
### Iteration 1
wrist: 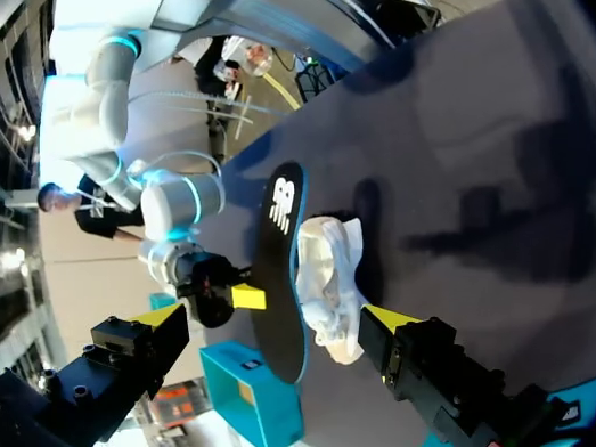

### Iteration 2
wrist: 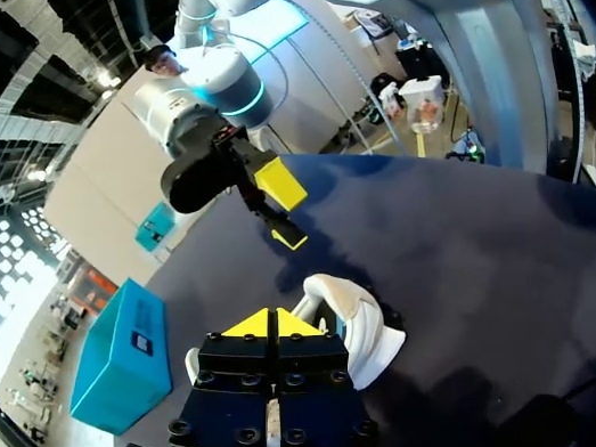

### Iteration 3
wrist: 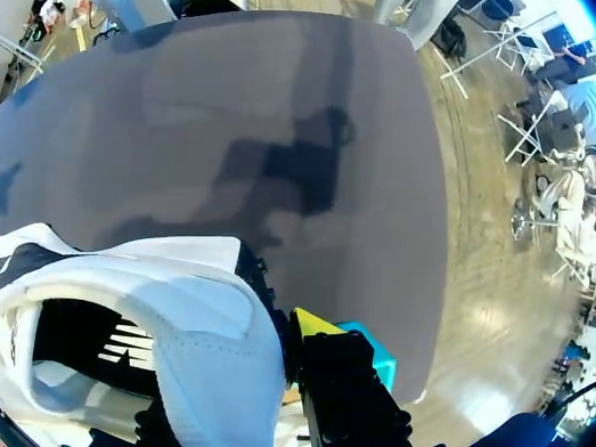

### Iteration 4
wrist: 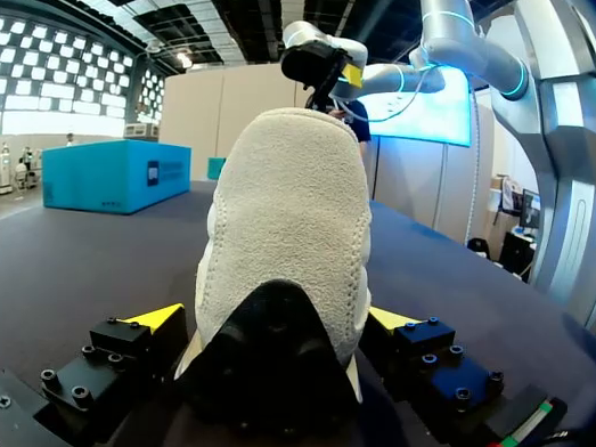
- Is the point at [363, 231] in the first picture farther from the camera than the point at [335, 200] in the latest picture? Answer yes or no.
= yes
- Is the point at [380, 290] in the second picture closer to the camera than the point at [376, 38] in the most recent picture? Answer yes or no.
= yes
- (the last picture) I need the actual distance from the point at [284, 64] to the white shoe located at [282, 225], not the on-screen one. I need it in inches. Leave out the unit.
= 16.7
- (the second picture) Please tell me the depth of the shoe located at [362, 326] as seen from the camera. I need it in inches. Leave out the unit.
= 7.0
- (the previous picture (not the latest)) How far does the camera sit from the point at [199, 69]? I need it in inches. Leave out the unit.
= 13.6
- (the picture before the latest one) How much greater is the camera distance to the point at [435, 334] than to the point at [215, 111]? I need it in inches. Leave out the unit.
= 4.4
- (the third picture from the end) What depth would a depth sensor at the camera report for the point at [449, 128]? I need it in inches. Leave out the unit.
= 60.0
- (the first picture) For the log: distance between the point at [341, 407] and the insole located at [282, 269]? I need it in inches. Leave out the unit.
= 18.6
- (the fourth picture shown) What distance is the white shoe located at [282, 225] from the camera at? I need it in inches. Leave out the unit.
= 2.3
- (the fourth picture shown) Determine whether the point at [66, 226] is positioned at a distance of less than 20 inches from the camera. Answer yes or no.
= yes
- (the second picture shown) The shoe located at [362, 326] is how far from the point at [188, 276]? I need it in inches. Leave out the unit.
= 23.8
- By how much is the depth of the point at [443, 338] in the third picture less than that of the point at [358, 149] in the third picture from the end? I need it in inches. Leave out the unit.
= 27.9
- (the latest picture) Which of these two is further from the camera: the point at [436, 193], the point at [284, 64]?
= point at [436, 193]
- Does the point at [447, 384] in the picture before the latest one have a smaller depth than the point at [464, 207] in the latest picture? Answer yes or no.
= yes
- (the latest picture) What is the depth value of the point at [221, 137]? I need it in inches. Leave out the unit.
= 90.1
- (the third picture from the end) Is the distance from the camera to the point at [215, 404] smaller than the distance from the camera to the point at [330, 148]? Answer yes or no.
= yes
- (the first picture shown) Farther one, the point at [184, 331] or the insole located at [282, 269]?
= insole located at [282, 269]
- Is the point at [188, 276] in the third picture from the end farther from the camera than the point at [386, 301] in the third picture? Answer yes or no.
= yes
